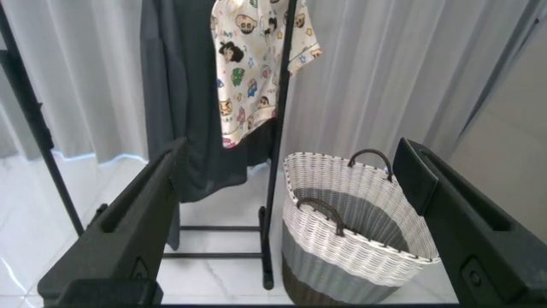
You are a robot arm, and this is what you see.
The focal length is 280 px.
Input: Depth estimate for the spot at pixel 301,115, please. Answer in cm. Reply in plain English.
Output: Close to 155 cm.
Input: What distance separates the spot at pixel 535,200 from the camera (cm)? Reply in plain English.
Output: Roughly 107 cm.
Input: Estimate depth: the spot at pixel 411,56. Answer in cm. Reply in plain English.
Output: 138 cm from the camera.
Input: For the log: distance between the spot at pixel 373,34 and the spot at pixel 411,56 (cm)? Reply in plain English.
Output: About 24 cm, straight-line.
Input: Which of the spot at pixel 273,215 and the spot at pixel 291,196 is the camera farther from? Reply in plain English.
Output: That would be the spot at pixel 273,215.
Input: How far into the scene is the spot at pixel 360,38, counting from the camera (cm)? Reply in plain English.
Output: That's 133 cm.
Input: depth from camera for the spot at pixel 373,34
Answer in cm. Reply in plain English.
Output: Close to 131 cm.
